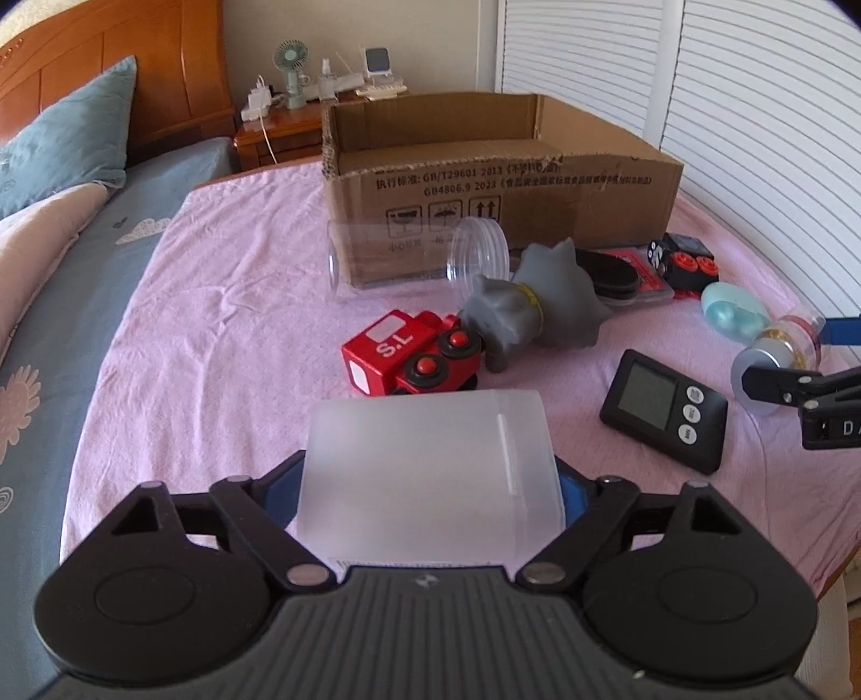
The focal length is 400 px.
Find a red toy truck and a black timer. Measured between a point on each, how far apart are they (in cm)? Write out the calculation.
Red toy truck: pixel (425, 353), depth ~ 17.4 cm
Black timer: pixel (656, 404), depth ~ 17.5 cm
Gap across the image ~ 11.7 cm
Depth gap = 17.5 - 17.4 = 0.1 cm
Total distance = sqrt(gap across the image**2 + depth gap**2) = sqrt(11.7**2 + 0.1**2) = 11.7 cm
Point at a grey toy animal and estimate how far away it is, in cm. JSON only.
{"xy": [548, 305], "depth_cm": 18.4}
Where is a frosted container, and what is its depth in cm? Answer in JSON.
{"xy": [429, 480], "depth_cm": 11.6}
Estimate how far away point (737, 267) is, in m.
0.272
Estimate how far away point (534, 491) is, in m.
0.111
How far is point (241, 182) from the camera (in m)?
0.389
